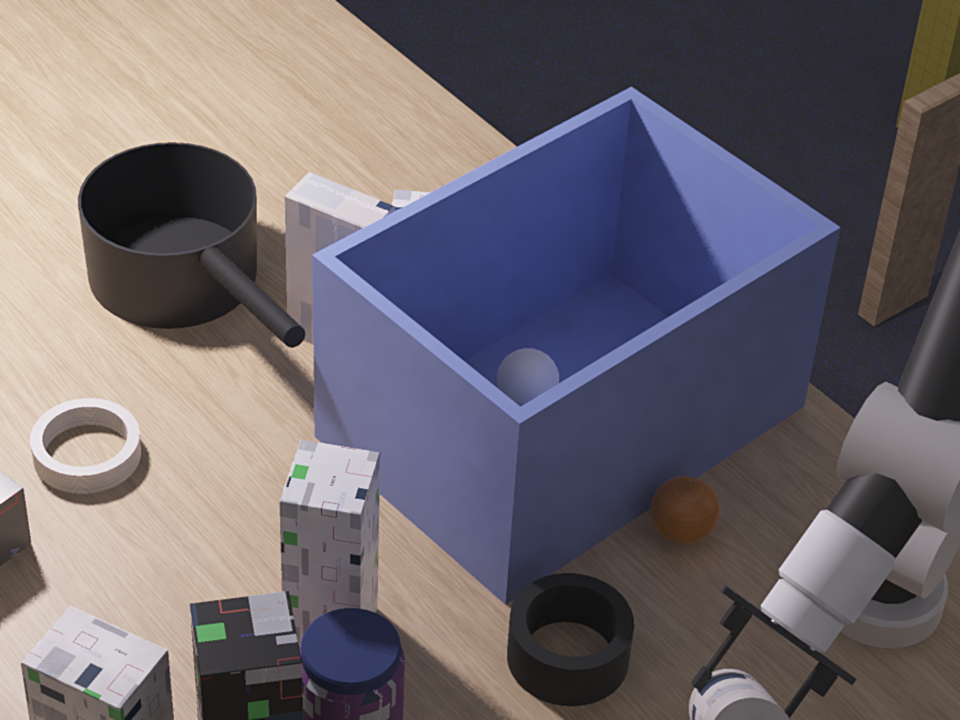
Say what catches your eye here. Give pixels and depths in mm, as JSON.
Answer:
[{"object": "bottle", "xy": [733, 699], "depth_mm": 1547}]

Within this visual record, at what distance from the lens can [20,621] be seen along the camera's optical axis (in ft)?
6.16

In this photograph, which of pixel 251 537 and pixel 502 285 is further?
pixel 502 285

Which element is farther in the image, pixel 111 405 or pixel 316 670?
pixel 111 405

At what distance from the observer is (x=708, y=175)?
2040mm

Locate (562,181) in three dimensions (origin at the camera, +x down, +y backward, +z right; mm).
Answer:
(-165, -2073, 76)

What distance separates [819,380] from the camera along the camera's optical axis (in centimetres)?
336.3

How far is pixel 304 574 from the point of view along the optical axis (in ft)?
5.85

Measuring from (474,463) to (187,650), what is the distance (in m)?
0.29

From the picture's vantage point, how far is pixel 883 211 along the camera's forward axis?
3321mm

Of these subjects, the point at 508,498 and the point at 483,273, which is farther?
the point at 483,273

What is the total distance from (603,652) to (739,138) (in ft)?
6.84

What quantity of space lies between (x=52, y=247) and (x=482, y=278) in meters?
0.45

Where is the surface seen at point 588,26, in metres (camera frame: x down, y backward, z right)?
(-0.596, -4.002, 0.194)

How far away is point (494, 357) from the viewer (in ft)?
6.99

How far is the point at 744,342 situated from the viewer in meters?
1.95

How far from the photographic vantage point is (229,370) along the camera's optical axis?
210.8 centimetres

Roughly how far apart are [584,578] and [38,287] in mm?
651
